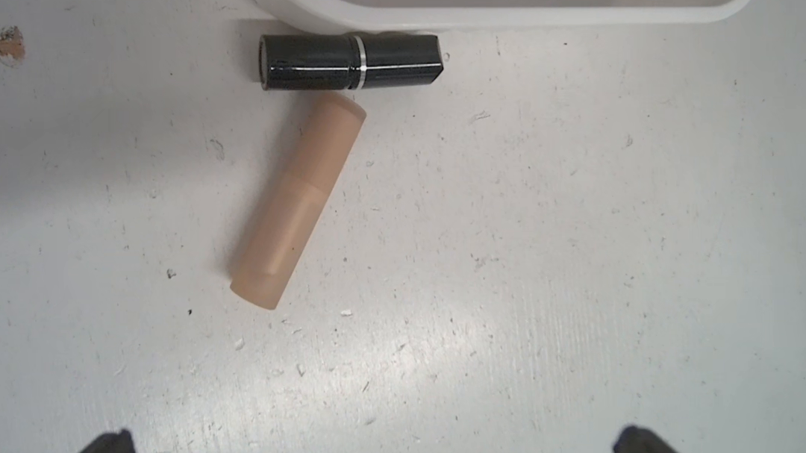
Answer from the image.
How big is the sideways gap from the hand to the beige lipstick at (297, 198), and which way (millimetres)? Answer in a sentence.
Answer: Taken left-right from the claw, the beige lipstick at (297, 198) is located 22 mm to the left.
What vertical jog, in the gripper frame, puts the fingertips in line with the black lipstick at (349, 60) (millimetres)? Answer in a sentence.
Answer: For the arm to point straight at the black lipstick at (349, 60), its up/down shift in the gripper's own frame is 29 mm up.
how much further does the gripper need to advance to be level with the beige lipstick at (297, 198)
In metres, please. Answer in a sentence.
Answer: Depth-wise, along the approach, the beige lipstick at (297, 198) lies in front of the fingers by 0.12 m.
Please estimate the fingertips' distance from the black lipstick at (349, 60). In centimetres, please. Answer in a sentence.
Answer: From the fingertips, the distance to the black lipstick at (349, 60) comes to 14 cm.
